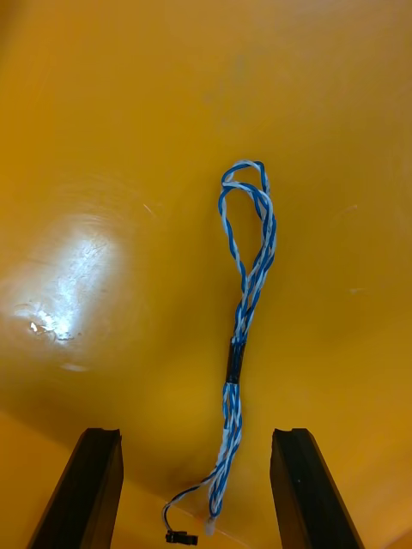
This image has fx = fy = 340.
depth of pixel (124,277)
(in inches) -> 5.0 inches
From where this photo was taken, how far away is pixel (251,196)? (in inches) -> 4.5 inches
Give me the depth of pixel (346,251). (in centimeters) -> 12.2 centimeters
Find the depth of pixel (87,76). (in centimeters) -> 10.4 centimeters
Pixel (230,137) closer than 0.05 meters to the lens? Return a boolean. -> False
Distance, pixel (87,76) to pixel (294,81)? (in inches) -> 2.5 inches
